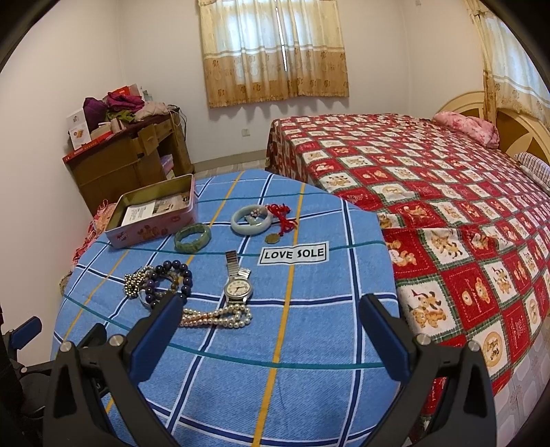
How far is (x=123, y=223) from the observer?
0.406 metres

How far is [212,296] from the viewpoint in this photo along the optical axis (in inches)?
10.07

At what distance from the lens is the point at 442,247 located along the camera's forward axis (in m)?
0.249

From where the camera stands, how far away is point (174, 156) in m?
1.773

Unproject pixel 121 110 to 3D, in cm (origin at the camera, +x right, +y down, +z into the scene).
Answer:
(-108.4, -91.7, 107.2)

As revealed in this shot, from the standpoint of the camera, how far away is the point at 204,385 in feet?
0.517

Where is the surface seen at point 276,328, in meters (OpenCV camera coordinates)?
(0.008, 0.098, 0.207)

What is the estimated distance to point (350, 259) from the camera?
251mm

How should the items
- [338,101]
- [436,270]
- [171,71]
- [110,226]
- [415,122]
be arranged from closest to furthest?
1. [436,270]
2. [110,226]
3. [415,122]
4. [171,71]
5. [338,101]

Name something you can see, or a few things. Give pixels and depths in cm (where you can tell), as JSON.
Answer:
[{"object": "red patterned cover", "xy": [447, 192], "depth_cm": 36.3}, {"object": "pearl strand", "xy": [217, 315]}]

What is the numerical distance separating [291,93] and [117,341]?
7.546 ft

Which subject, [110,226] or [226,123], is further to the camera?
[226,123]

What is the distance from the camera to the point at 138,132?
0.944 metres

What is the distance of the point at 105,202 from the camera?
1.047m

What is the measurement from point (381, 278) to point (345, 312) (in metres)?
0.063

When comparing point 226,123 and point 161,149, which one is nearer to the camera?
point 161,149

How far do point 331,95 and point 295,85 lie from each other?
16.15 inches
